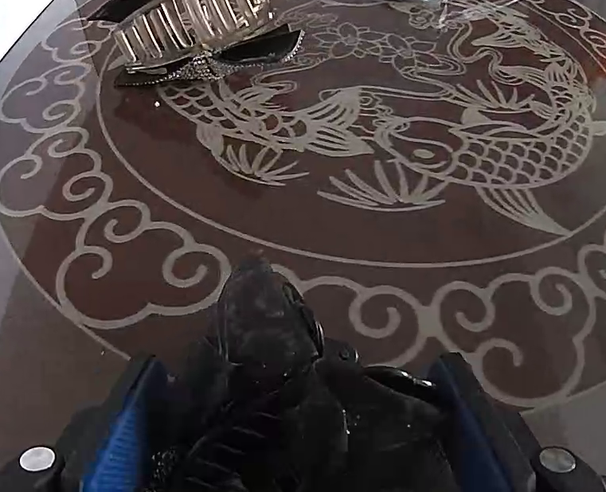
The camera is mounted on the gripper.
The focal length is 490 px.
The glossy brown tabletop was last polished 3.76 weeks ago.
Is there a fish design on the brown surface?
Yes, the brown surface has a fish design on it.
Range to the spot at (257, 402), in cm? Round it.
9 cm, roughly.
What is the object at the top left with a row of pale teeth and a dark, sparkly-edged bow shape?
It looks like a hair claw clip.
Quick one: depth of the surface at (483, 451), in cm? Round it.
It's 8 cm away.
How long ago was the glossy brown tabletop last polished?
It was last polished 3.76 weeks ago.
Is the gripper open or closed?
The gripper is open, with its two blue-padded jaws held apart.
